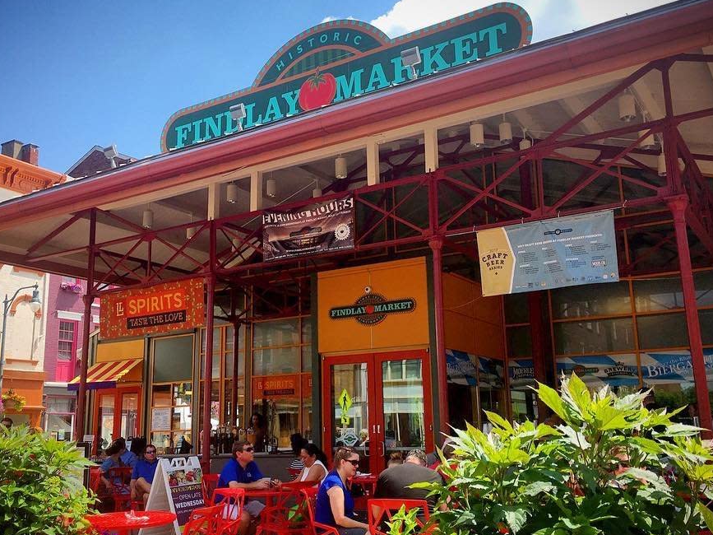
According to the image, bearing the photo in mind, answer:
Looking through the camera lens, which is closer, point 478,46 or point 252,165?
point 252,165

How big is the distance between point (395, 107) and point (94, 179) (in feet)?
17.8

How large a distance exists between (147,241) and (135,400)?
20.4 feet

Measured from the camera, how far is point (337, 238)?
10.5m

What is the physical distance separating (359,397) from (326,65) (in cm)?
872

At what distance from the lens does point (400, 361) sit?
12.4 m

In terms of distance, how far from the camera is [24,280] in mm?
29420

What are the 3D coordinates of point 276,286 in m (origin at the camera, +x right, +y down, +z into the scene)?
(-1.96, 0.47, 16.73)

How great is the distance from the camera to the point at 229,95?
18958mm

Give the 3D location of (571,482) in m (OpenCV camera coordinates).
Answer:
(0.95, 0.95, 3.07)

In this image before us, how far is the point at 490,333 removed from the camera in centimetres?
1403

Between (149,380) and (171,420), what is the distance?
4.37 ft

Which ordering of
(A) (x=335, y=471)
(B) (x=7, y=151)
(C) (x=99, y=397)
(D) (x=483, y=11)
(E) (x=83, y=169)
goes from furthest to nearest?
(E) (x=83, y=169)
(B) (x=7, y=151)
(C) (x=99, y=397)
(D) (x=483, y=11)
(A) (x=335, y=471)

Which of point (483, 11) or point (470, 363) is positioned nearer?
point (470, 363)

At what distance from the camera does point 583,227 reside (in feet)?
27.8

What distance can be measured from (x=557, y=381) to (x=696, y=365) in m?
6.19

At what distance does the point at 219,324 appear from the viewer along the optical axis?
17.3 metres

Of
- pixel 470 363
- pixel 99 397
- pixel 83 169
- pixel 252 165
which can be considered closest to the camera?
pixel 252 165

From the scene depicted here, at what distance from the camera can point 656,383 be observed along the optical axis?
42.5ft

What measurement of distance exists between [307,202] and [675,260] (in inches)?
279

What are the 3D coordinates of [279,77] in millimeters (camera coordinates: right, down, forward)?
(-2078, -5085, 18373)

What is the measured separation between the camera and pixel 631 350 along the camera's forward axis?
13314mm

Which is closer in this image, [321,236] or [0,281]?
[321,236]
